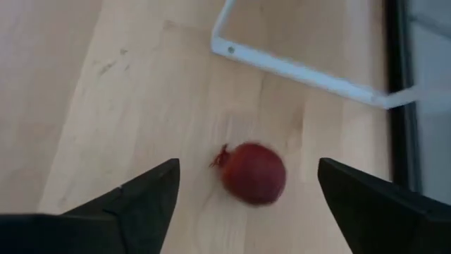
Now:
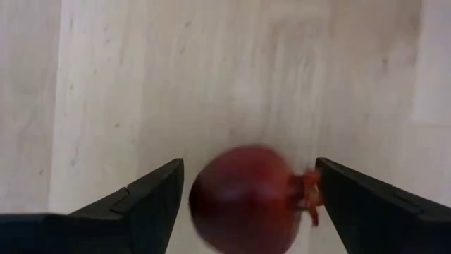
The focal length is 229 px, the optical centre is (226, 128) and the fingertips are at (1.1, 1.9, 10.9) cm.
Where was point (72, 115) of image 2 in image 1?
[70, 160]
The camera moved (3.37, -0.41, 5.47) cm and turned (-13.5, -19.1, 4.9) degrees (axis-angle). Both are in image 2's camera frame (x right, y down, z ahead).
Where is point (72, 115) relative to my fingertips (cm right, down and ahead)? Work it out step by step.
Same point in image 1: (70, 160)
Lens distortion: small
Corrected for the turn = (70, 160) rotated by (13.5, 19.1, -4.9) degrees = (165, 113)
Shift in x = 165 - 72 = 93 px
Pixels from centre = 165 - 226 = -61 px
Depth = (focal length × move right - pixels from centre × move ahead) / shift = (229 × 3.37 - (-61) × 5.47) / 93 = (771.73 - (-333.67)) / 93 = 1105.4 / 93 = 11.9 cm
Right of the camera = (x - centre x) × depth / focal length = (72 - 226) × 11.9 / 229 = -8.0 cm
Down from the camera = (y - centre y) × depth / focal length = (115 - 128) × 11.9 / 229 = -0.7 cm
Offset = (right, down, depth) - fingertips = (-8.0, -0.7, 11.9) - (1.1, 1.9, 10.9) = (-9.1, -2.6, 1.0) cm
Between the fingers? no
